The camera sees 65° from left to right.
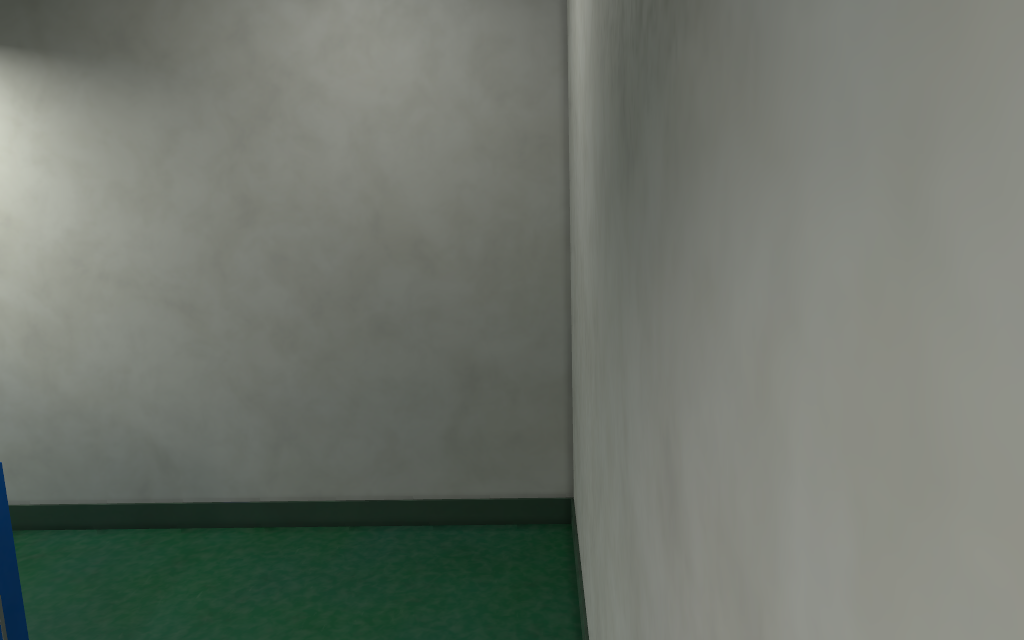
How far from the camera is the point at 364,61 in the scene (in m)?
3.241

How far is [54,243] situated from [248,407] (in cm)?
105.8

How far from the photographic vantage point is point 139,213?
133.25 inches

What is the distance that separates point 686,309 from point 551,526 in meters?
2.985

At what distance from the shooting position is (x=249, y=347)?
3479 millimetres

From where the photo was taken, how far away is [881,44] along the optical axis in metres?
0.299

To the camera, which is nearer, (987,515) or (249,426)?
(987,515)

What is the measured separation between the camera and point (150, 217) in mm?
3386

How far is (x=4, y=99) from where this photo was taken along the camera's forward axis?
331.4cm

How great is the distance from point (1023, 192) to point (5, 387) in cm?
409.3

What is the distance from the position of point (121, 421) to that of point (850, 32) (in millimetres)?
3767

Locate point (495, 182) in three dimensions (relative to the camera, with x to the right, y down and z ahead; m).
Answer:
(-0.067, -0.562, 3.315)

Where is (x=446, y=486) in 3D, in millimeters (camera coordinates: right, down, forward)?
(-288, 733, 3570)

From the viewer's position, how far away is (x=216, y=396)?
11.564 ft

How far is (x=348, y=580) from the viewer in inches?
123.40

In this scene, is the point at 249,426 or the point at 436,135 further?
the point at 249,426

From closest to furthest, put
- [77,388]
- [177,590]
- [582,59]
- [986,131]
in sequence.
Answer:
[986,131] → [582,59] → [177,590] → [77,388]

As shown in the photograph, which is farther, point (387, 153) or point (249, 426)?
point (249, 426)

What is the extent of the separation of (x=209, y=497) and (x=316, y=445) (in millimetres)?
552

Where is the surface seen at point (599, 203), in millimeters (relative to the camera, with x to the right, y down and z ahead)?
(184, -245, 1701)

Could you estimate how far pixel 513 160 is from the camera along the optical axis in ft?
10.813

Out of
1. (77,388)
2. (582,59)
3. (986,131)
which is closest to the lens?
(986,131)

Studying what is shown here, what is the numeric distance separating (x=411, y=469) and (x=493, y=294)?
860mm
